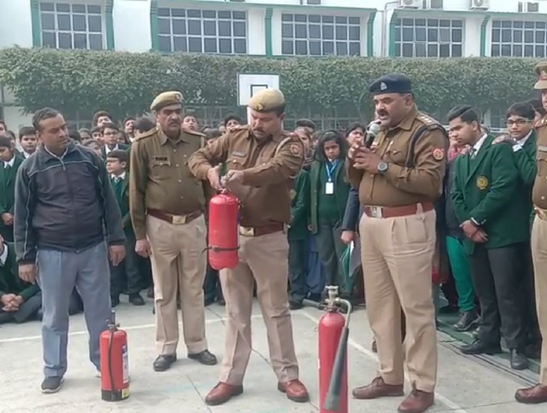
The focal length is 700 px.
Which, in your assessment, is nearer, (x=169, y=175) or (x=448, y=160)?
(x=169, y=175)

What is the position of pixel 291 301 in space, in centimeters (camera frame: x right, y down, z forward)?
(18, 98, 724)

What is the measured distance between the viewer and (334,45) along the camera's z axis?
29297 mm

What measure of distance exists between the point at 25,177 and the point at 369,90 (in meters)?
2.40

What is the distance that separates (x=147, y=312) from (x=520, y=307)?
12.2 ft

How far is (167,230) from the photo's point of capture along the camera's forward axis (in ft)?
17.4

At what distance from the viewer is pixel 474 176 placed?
536 centimetres

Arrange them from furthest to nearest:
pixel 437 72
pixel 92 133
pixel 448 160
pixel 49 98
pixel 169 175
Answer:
1. pixel 437 72
2. pixel 49 98
3. pixel 92 133
4. pixel 448 160
5. pixel 169 175

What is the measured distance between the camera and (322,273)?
24.6 ft

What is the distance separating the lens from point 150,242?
5.38 m

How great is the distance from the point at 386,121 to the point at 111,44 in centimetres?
2272

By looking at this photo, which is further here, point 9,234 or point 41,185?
point 9,234

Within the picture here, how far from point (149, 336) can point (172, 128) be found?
2022 millimetres

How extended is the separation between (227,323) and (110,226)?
3.75ft

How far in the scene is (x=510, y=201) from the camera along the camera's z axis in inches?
205

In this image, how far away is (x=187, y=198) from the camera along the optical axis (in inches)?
210

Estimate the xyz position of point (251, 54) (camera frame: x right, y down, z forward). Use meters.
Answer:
(-0.89, -6.06, 27.86)

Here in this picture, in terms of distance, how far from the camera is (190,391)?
15.9 ft

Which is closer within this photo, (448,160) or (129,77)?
(448,160)

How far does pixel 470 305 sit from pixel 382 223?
2384 mm

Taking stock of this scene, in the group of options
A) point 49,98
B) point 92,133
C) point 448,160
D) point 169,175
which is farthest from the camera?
point 49,98

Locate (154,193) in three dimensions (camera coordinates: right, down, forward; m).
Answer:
(-0.90, -0.10, 5.31)

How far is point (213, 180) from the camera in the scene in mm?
4328
